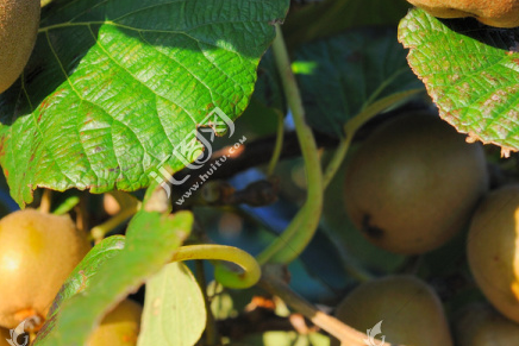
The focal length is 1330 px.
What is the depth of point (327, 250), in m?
0.62
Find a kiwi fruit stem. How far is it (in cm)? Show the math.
Position in the image: (312, 168)
Endpoints: (279, 25), (298, 253)
Apparent size = √((298 - 279)² + (253 - 25)²) = 229 px
Physical size ≈ 8.3 cm
Depth = focal length · physical size / apparent size = 1330 · 8.3 / 229 = 48.2 cm
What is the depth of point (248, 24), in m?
0.43
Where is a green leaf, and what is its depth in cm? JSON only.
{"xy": [147, 58], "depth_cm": 42.2}
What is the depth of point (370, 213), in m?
0.52
